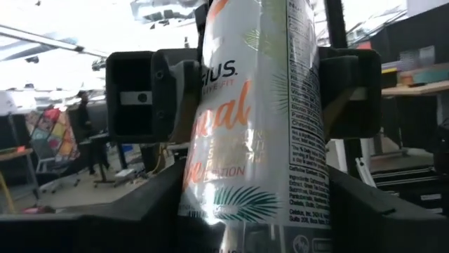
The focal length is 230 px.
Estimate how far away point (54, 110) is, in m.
4.26
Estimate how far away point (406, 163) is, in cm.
273.7
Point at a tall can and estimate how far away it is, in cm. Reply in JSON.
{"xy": [255, 209], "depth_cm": 6.5}
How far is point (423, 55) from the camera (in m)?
2.29
